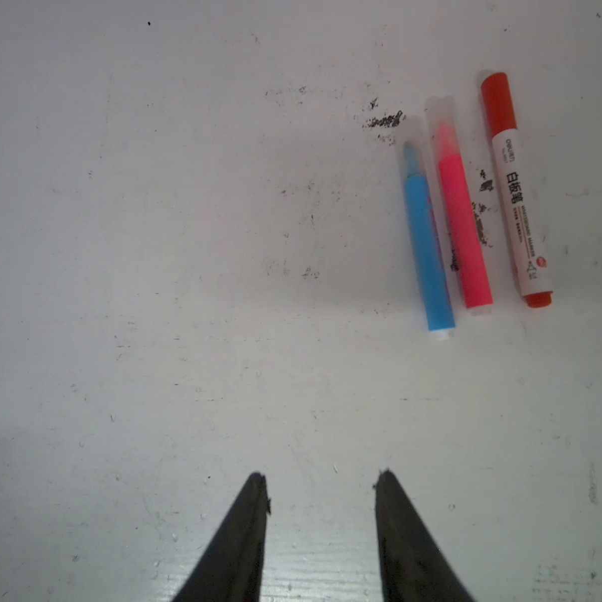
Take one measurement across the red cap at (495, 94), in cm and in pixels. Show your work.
True size ≈ 3.7 cm
Edge pixels: (492, 75), (503, 130)
Size in the image = √((503 − 492)² + (130 − 75)²) = 56 px
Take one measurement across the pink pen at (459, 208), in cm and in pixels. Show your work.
True size ≈ 14.2 cm
Edge pixels: (437, 98), (480, 312)
Size in the image = √((480 − 437)² + (312 − 98)²) = 218 px
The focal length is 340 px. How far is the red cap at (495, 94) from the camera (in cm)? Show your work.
Depth = focal length × true size ÷ size in the image = 340 × 3.7 ÷ 56 = 22.5 cm
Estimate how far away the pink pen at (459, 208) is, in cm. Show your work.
Depth = focal length × true size ÷ size in the image = 340 × 14.2 ÷ 218 = 22.1 cm
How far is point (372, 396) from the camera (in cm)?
21.2
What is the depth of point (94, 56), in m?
0.255
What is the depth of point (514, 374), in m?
0.210
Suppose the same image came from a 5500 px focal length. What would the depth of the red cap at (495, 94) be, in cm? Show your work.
Depth = focal length × true size ÷ size in the image = 5500 × 3.7 ÷ 56 = 363.4 cm
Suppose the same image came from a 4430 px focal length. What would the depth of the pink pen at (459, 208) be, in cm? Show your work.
Depth = focal length × true size ÷ size in the image = 4430 × 14.2 ÷ 218 = 288.6 cm
